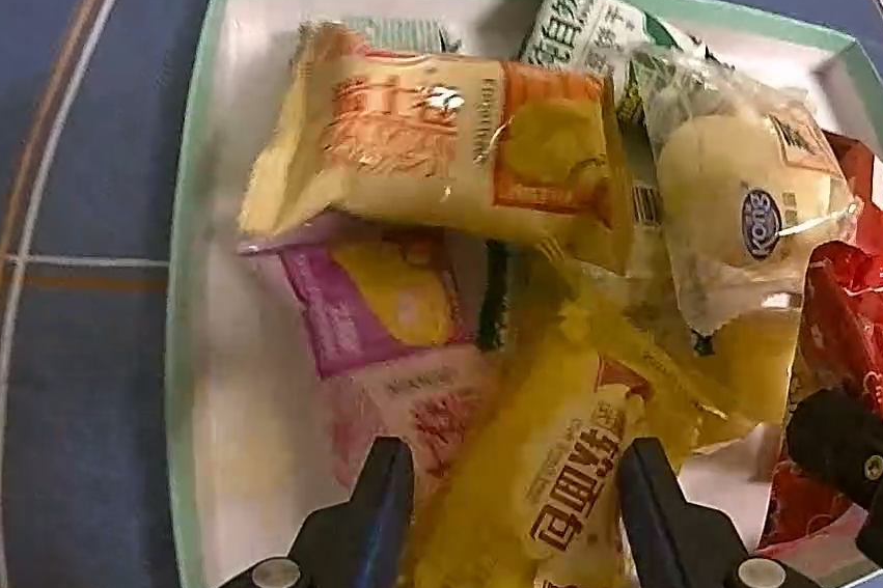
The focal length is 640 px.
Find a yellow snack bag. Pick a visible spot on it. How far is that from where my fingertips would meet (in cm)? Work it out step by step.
Where the fingertips would meet: pixel (510, 458), depth ≈ 13.1 cm
Yellow snack bag: pixel (489, 148), depth ≈ 15.2 cm
Forward = object depth - fingertip depth = 15.2 - 13.1 = 2.1 cm
Right of the fingertips ≈ -0.5 cm
Down from the fingertips ≈ -6.9 cm
Total distance = √(forward² + right² + down²) = √(2.1² + (-0.5)² + (-6.9)²) = 7.2 cm
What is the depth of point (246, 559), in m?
0.156
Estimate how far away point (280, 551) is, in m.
0.160
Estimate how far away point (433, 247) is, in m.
0.166
